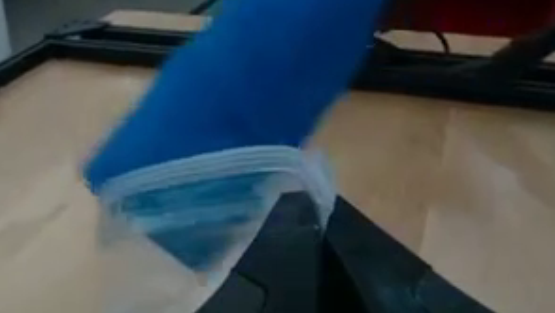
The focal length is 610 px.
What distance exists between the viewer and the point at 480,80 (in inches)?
22.83

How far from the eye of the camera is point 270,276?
2.93 inches

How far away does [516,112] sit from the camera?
566 millimetres

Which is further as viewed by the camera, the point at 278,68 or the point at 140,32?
the point at 140,32

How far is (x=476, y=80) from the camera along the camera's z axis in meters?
0.581

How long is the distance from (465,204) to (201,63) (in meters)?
0.339

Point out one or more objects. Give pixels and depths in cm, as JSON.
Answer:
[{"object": "bandage", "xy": [257, 72], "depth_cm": 15.2}]

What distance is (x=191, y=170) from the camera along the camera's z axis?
128 millimetres

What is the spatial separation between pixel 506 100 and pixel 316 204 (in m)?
0.521

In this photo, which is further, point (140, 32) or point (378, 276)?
point (140, 32)

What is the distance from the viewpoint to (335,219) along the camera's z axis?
0.093m

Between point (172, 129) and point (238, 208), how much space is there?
32mm

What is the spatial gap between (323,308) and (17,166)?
1.593ft

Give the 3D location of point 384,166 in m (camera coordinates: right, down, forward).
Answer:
(0.085, 0.008, 0.497)

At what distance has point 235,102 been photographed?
0.149 meters

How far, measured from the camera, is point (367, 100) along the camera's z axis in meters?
0.599

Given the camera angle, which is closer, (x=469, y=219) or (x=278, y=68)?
(x=278, y=68)

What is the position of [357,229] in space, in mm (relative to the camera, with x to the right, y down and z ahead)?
(11, 10, 90)
